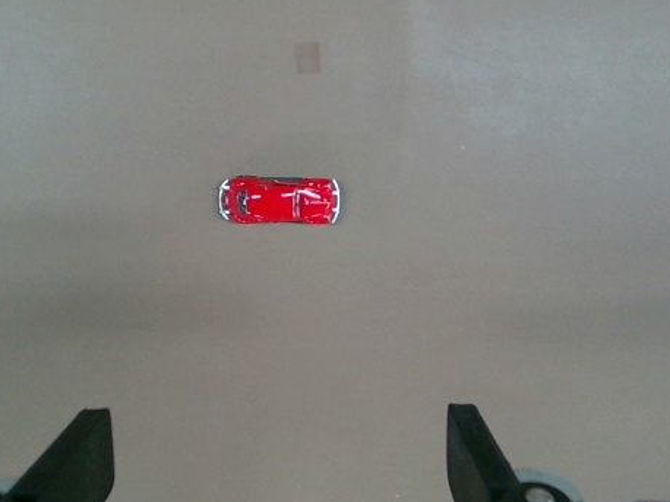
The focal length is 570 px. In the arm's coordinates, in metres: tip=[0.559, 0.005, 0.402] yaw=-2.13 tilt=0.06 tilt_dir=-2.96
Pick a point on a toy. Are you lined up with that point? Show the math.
Toy: pixel (278, 201)
Spot straight below the gripper: (292, 215)
Error right in the picture ≈ -0.013 m
Error up in the picture ≈ 0.014 m
Picture right, in the arm's axes = (cos(yaw), sin(yaw)) = (cos(-2.13), sin(-2.13)) = (-0.531, -0.848)
Picture up, in the arm's axes = (-sin(yaw), cos(yaw)) = (0.848, -0.531)
Move = error right · picture right + error up · picture up = -0.013 · (-0.531, -0.848) + 0.014 · (0.848, -0.531) = (0.019, 0.004) m
New position = tip + move = (0.559, 0.005) + (0.019, 0.004) = (0.578, 0.009) m
Distance to move = √(0.019² + 0.004²) = 0.019 m
Lined up (within 0.02 m)? 0.019 < 0.02, so yes
